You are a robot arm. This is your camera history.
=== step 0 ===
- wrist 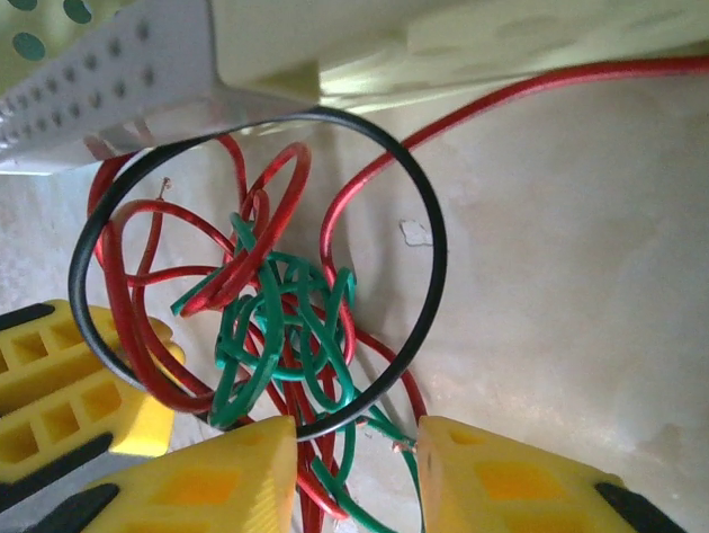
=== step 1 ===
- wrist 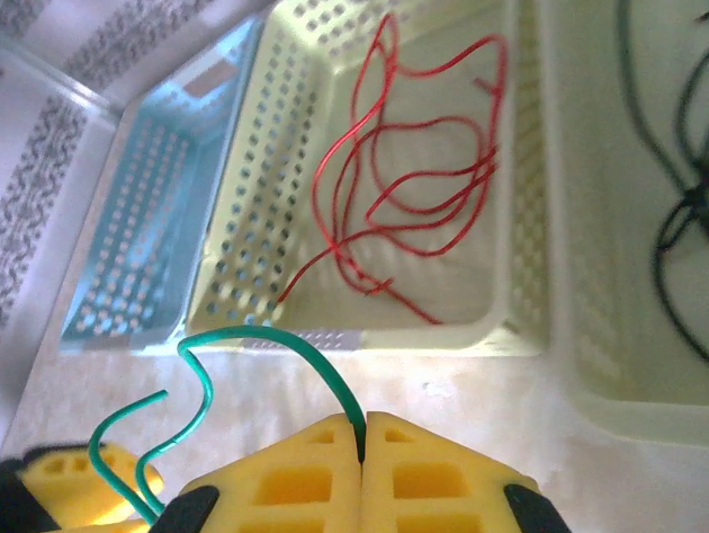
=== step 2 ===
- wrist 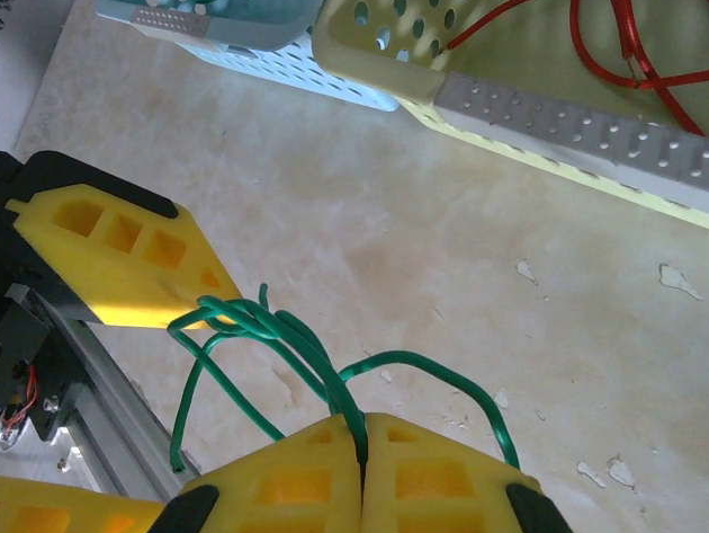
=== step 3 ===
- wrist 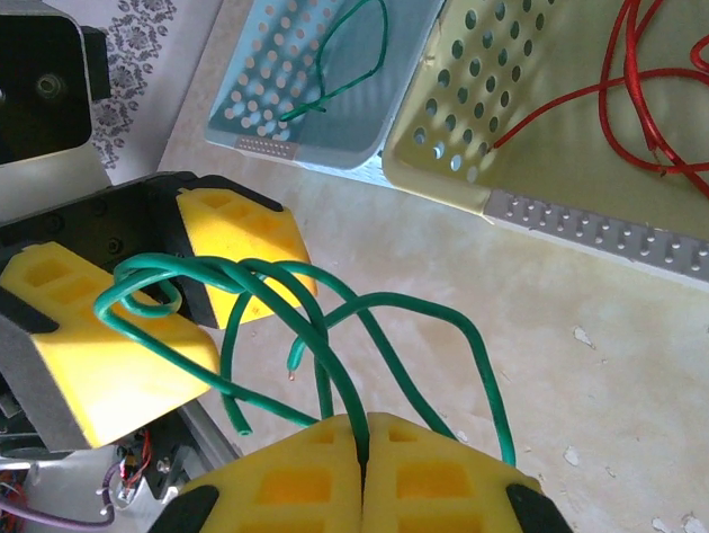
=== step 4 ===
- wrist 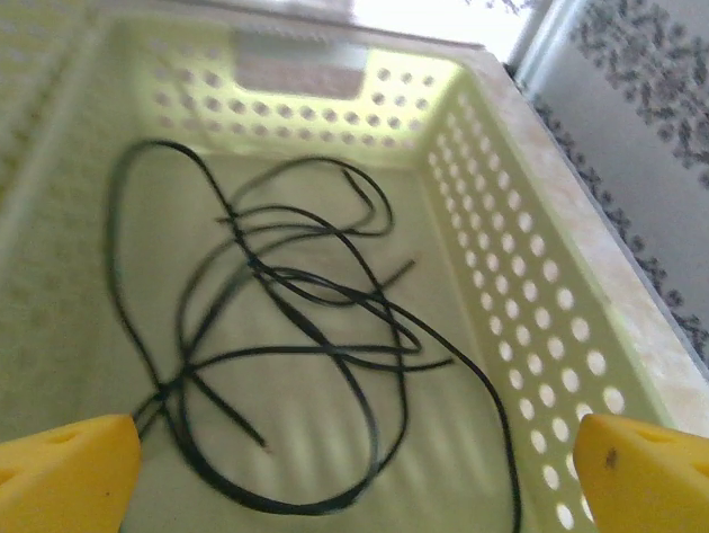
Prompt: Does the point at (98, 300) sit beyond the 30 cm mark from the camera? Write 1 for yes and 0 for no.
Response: 0

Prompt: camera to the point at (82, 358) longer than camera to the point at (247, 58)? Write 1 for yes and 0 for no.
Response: 0

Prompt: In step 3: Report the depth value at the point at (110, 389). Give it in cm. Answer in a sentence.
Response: The distance from the camera to the point at (110, 389) is 10.4 cm.

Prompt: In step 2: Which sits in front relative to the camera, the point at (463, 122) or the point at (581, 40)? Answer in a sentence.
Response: Of the point at (463, 122) and the point at (581, 40), nearest the camera position is the point at (463, 122).

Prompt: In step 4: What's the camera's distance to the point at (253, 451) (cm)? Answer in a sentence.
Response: The camera is separated from the point at (253, 451) by 18.4 cm.

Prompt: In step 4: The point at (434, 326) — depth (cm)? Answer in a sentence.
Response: Along the camera's viewing axis, the point at (434, 326) is 24.4 cm out.

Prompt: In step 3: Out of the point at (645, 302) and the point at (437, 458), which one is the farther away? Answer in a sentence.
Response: Measured from the camera, the farther of the point at (645, 302) and the point at (437, 458) is the point at (645, 302).

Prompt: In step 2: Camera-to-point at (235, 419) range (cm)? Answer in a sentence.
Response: From where the picture was taken, the point at (235, 419) is about 26.1 cm away.

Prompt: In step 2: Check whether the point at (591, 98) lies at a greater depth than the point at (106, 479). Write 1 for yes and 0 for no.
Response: 0

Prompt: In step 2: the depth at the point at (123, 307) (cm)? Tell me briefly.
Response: The point at (123, 307) sits 13.7 cm from the camera.

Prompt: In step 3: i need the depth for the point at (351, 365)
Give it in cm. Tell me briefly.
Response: The point at (351, 365) sits 29.9 cm from the camera.

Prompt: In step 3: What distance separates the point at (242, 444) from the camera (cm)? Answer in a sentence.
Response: The estimated depth of the point at (242, 444) from the camera is 35.5 cm.

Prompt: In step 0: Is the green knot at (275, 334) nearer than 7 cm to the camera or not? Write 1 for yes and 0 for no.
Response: 0

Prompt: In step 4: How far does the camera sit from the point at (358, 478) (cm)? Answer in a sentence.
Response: Seen from the camera, the point at (358, 478) lies at a depth of 18.6 cm.

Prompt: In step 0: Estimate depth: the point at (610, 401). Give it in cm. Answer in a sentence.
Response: The distance between the lens and the point at (610, 401) is 10.0 cm.

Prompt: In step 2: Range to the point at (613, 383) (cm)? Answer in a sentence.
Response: The camera sees the point at (613, 383) at a depth of 16.2 cm.

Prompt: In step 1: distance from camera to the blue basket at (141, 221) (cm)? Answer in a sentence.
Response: The estimated depth of the blue basket at (141, 221) from the camera is 47.1 cm.

